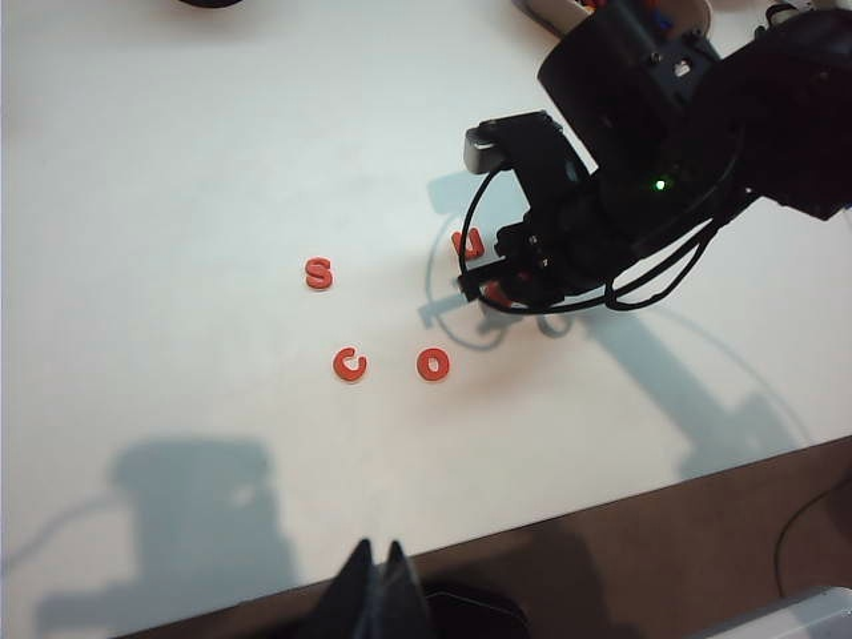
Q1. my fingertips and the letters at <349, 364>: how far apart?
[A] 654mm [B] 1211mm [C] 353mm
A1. C

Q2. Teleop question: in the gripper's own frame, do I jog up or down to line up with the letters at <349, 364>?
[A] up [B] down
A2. B

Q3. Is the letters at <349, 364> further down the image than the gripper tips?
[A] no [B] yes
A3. A

